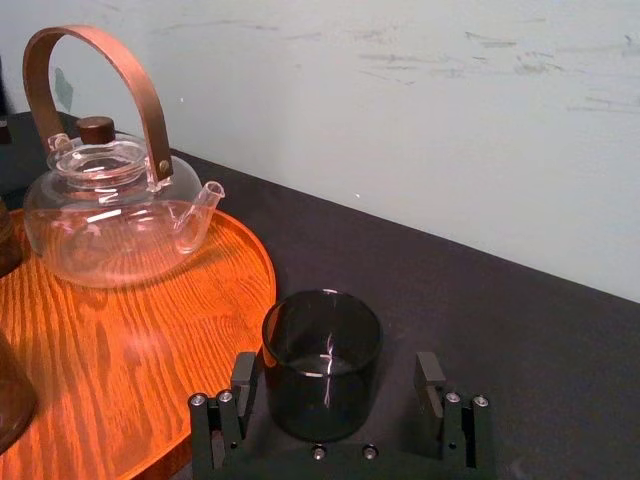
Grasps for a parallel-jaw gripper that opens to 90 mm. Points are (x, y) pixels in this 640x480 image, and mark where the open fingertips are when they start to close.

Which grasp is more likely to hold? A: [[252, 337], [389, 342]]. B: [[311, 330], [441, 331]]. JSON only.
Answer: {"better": "A", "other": "finger_hits_object"}

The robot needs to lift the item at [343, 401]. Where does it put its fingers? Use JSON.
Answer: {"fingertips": [[247, 360], [395, 368]]}

